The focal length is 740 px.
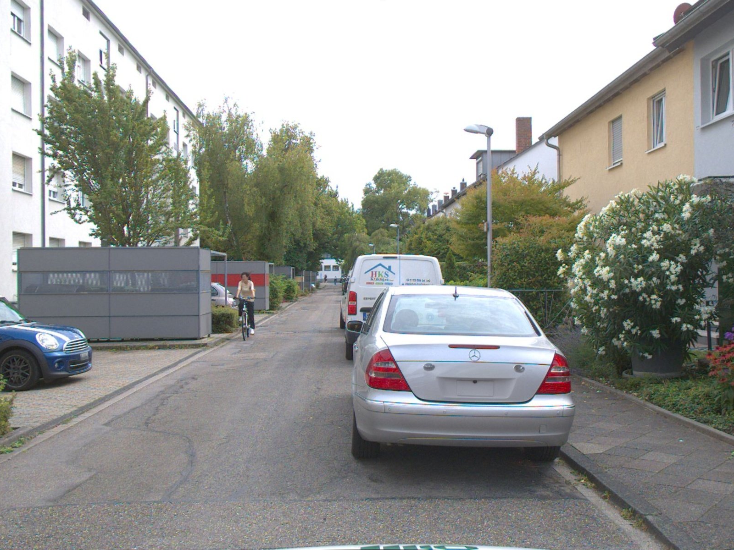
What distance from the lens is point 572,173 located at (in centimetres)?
2309

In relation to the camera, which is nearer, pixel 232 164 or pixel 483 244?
pixel 483 244

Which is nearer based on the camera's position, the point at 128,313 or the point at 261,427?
the point at 261,427

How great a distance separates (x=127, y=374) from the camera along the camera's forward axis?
12.9 m

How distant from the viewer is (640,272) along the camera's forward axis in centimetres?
921

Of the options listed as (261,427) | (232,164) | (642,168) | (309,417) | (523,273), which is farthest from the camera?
(232,164)

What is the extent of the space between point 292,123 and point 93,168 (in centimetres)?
4429

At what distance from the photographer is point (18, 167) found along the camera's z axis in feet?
92.5

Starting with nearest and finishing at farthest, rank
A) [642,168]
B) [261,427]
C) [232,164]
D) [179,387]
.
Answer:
1. [261,427]
2. [179,387]
3. [642,168]
4. [232,164]

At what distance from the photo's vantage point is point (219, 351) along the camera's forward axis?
16.8 m

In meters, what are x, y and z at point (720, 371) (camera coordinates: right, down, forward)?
(3.52, 0.91, 7.32)

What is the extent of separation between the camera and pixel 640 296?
30.1 ft

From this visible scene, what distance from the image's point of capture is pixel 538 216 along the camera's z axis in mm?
17432

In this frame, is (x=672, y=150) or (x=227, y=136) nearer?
(x=672, y=150)

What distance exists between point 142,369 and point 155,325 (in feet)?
17.3

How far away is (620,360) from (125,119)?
57.6 ft

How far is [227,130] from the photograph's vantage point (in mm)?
49641

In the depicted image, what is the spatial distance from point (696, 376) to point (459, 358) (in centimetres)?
573

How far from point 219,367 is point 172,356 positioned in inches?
119

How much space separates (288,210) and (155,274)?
29.9m

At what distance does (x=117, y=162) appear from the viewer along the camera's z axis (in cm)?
2229

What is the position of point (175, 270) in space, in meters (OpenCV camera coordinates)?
(-4.85, -0.12, 18.88)

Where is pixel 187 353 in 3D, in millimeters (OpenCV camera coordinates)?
(-3985, 1666, 16558)
